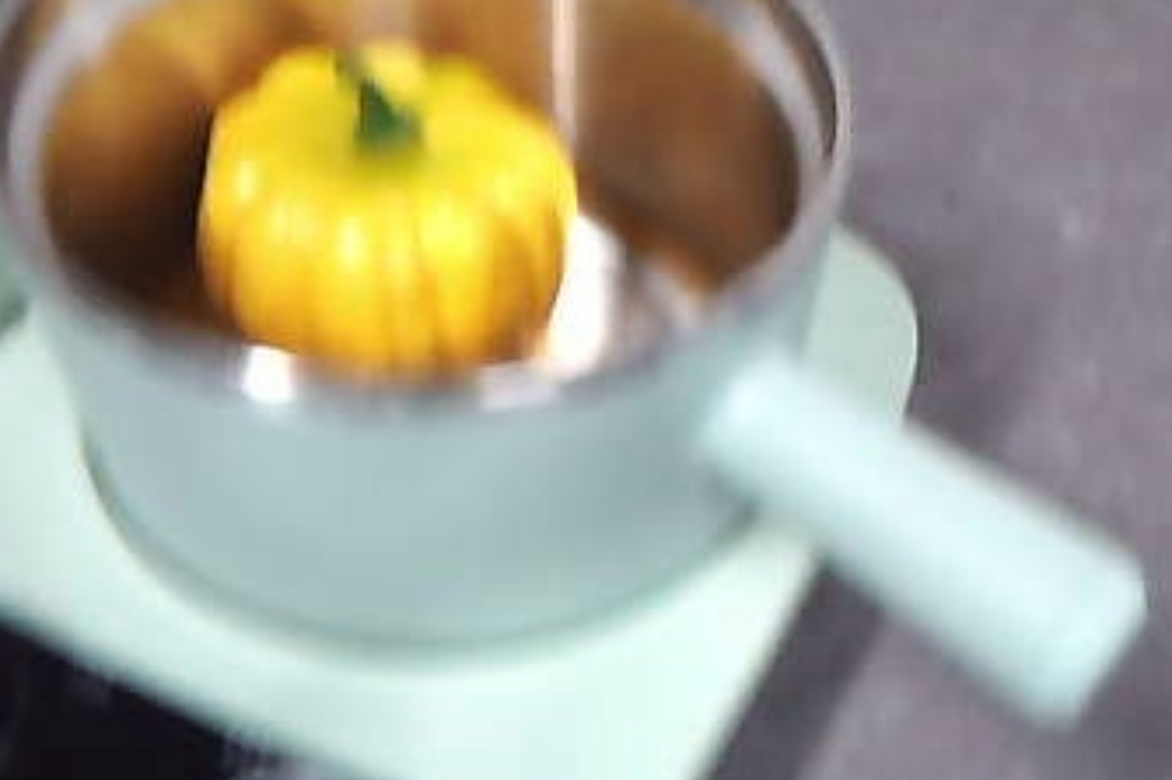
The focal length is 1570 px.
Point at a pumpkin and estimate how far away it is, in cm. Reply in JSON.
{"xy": [386, 204], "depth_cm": 32.3}
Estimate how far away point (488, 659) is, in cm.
31.7
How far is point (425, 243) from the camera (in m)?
0.323
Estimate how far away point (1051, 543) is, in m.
0.267
